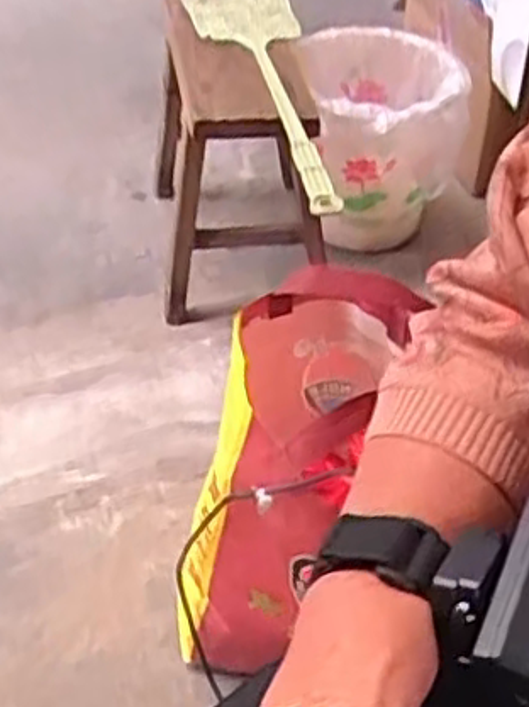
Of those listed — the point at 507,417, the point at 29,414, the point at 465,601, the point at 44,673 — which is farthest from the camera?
the point at 29,414

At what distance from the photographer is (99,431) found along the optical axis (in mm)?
1119

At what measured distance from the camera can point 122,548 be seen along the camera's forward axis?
1.02 metres

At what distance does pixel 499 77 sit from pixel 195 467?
62.8 centimetres

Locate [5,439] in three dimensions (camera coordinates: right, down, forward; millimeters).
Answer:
(-285, 97, 1121)

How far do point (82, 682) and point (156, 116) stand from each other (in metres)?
0.98

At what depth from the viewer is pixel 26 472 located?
3.505 ft

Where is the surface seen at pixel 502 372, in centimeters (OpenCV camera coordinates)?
(9.0, 0.7, 37.1)

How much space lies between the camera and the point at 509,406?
36.5 cm

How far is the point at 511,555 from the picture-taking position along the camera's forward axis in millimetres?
313

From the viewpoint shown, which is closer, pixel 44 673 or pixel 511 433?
pixel 511 433

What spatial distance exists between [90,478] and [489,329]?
2.442 feet

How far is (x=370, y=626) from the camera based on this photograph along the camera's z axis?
307mm

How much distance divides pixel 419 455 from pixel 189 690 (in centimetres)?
59.9

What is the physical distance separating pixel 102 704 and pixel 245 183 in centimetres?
76.3

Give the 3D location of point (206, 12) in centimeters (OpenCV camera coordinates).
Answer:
(-6.1, -36.7, 113.8)

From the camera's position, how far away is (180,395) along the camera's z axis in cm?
116.8

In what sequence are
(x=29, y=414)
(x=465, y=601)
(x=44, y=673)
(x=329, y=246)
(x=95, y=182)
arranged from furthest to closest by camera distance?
(x=95, y=182) → (x=329, y=246) → (x=29, y=414) → (x=44, y=673) → (x=465, y=601)

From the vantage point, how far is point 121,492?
1050 millimetres

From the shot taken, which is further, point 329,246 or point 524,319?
point 329,246

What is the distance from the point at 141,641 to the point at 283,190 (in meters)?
0.73

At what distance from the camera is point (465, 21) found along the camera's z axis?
1.28 meters
